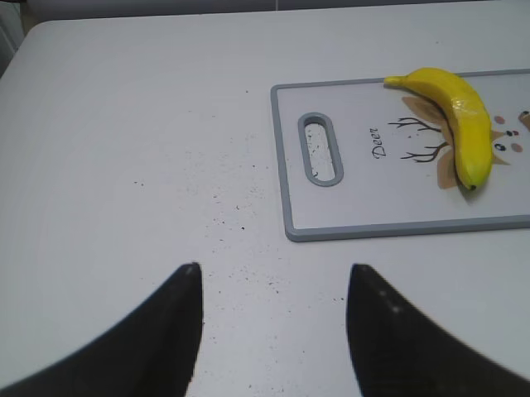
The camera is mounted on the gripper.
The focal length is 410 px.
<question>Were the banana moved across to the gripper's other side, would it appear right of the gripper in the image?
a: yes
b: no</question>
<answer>b</answer>
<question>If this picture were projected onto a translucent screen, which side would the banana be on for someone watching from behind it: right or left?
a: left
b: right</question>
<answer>a</answer>
